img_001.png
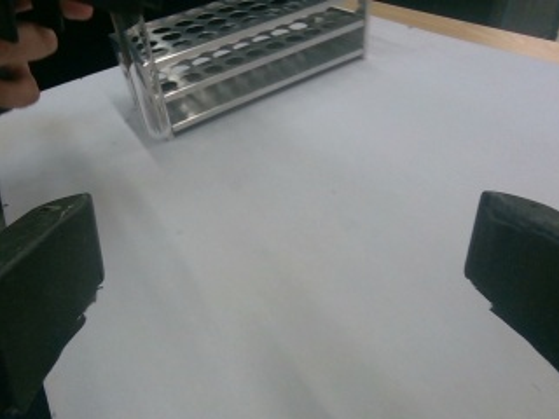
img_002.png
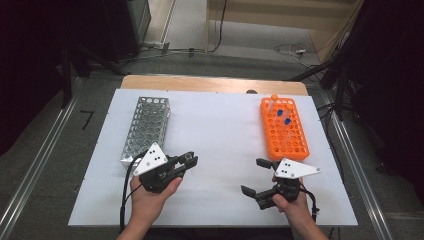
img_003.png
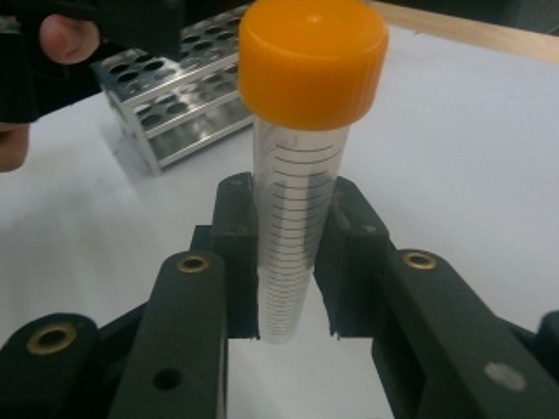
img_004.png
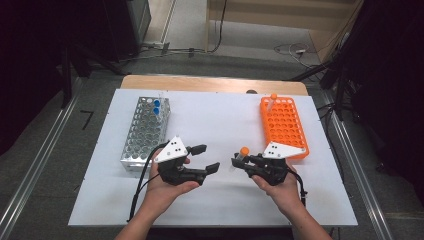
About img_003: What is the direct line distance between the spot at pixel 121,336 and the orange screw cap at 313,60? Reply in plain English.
The segment joining the spot at pixel 121,336 and the orange screw cap at 313,60 has a length of 5.2 centimeters.
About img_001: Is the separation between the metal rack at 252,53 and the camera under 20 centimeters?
no
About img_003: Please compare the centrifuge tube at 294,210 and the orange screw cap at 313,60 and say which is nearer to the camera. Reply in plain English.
From the camera's viewpoint, the closer of the centrifuge tube at 294,210 and the orange screw cap at 313,60 is the orange screw cap.
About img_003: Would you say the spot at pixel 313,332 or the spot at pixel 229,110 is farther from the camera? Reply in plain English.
Between the spot at pixel 229,110 and the spot at pixel 313,332, the one that lies farther from the camera is the spot at pixel 229,110.
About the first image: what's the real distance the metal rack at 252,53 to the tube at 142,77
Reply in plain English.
The distance from the metal rack at 252,53 to the tube at 142,77 is 10.5 centimeters.
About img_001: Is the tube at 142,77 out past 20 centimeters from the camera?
yes
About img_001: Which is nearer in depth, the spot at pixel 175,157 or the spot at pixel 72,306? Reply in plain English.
Of the spot at pixel 175,157 and the spot at pixel 72,306, nearest the camera position is the spot at pixel 72,306.
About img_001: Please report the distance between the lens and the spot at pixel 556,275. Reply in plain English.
The distance between the lens and the spot at pixel 556,275 is 7.1 centimeters.
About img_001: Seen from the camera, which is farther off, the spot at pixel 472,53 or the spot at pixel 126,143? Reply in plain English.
Comparing the spot at pixel 472,53 with the spot at pixel 126,143, the object at greater depth is the spot at pixel 472,53.
